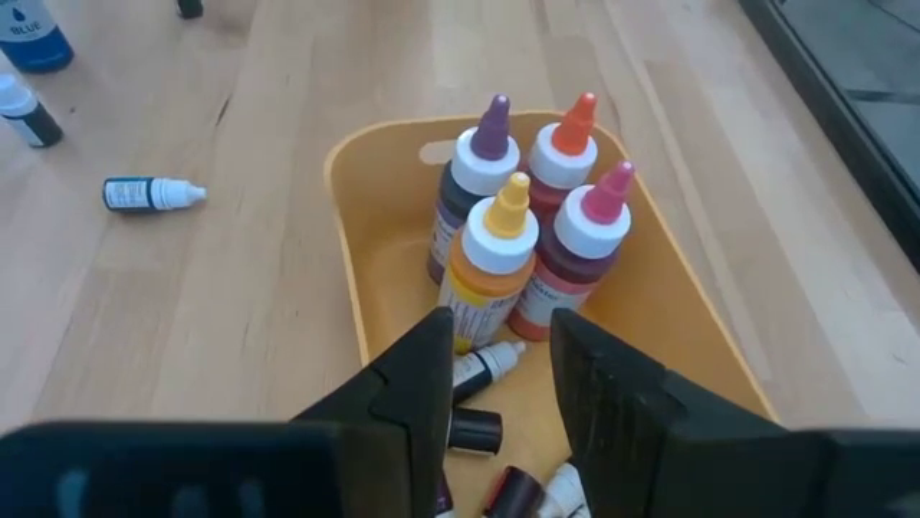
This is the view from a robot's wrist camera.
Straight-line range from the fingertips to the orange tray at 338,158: 126 millimetres.
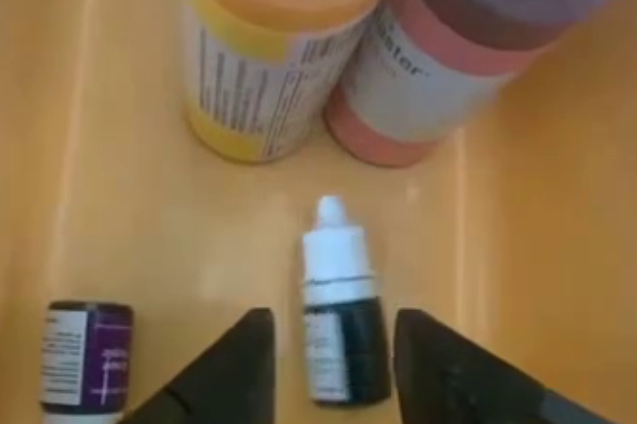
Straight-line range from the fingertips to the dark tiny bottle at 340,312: 30 millimetres.
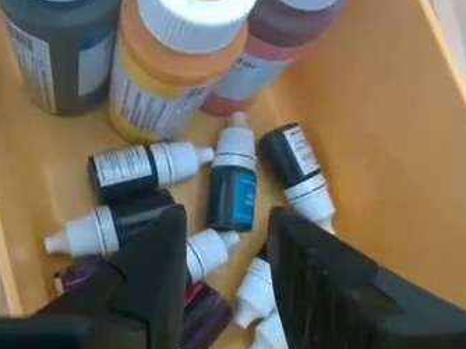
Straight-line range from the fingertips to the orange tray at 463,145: 83 millimetres.
